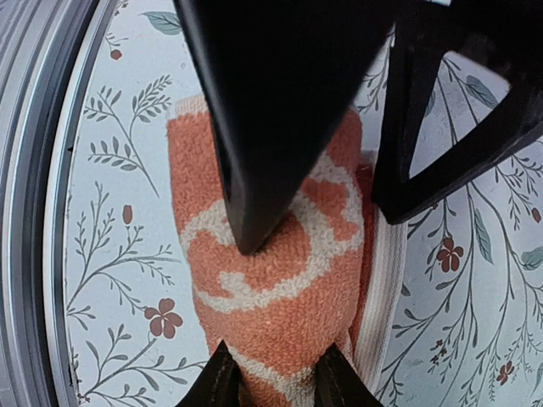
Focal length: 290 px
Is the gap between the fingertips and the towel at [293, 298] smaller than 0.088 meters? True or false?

true

